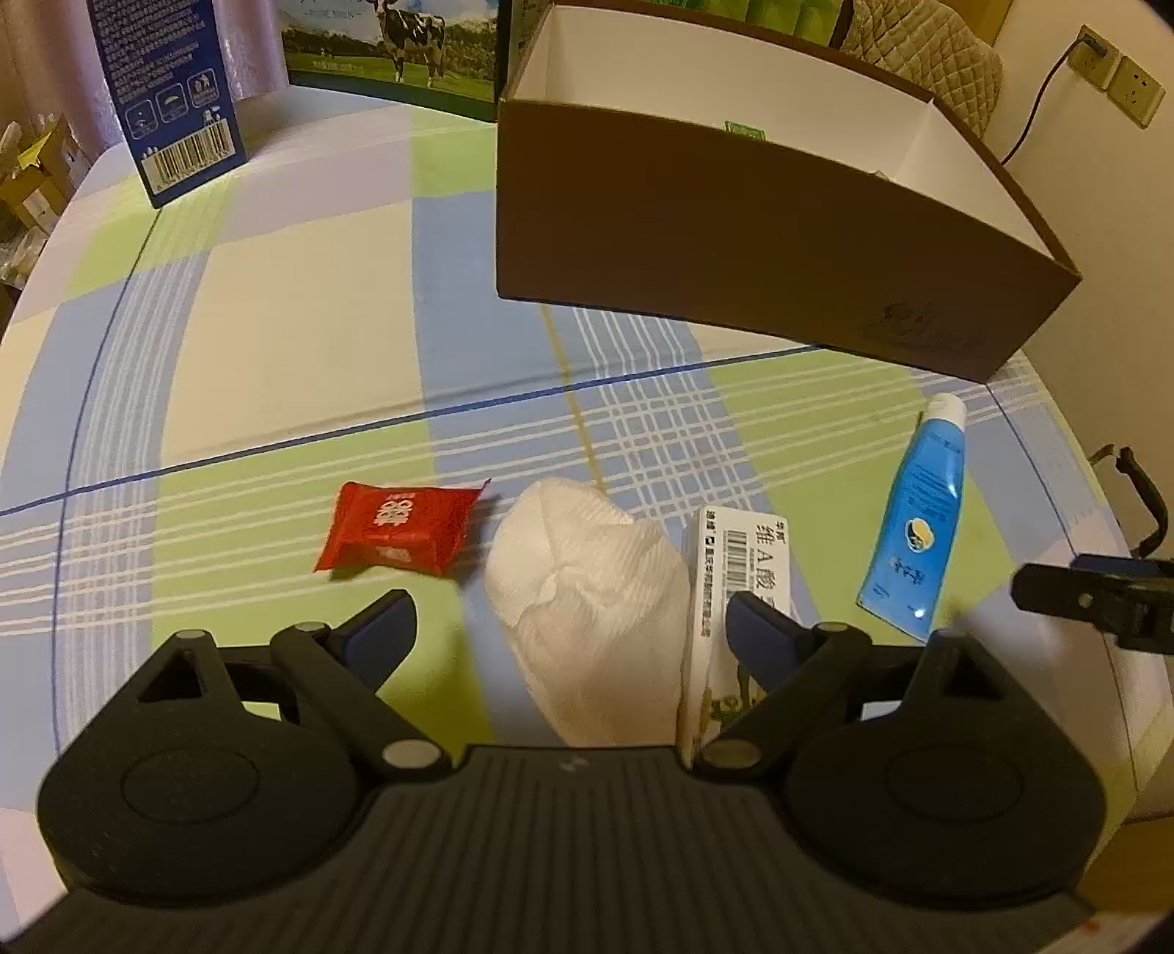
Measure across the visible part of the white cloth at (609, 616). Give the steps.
Physical size ≈ 6.6 cm
Edge pixels: (491, 604), (685, 624)
Size in pixels = sqrt((685 - 491)^2 + (624 - 604)^2) = 195 px
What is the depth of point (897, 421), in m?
0.281
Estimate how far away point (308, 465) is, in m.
0.231
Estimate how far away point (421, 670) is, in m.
0.195
